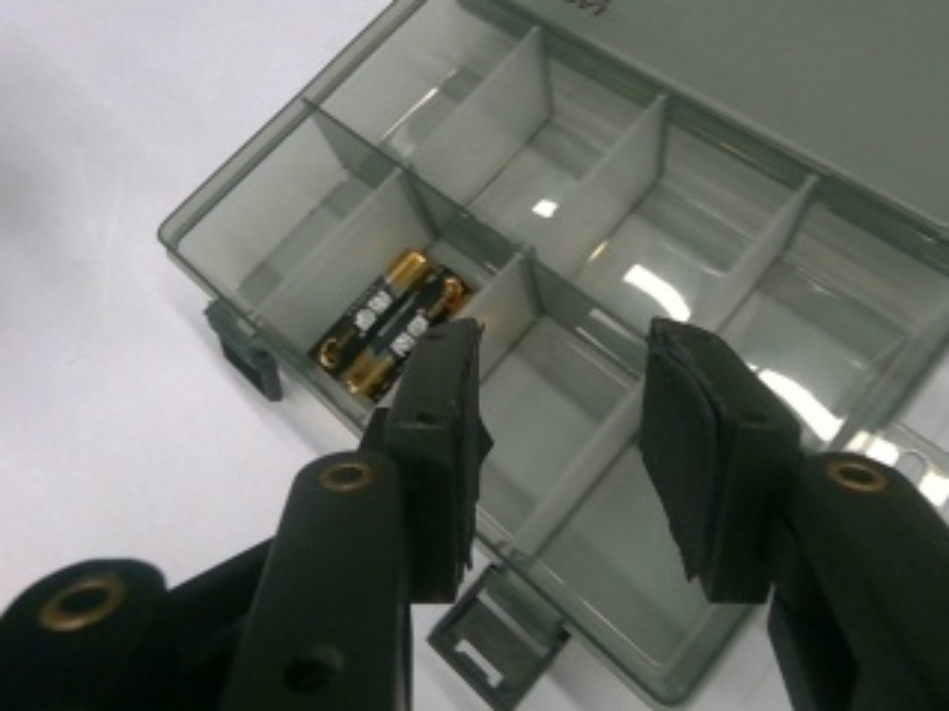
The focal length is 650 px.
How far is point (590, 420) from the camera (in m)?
0.199
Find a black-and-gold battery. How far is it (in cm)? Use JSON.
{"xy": [337, 349], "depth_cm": 20.4}
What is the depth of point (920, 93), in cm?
21.9
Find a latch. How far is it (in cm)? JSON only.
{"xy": [501, 635], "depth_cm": 15.6}
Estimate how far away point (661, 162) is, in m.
0.212
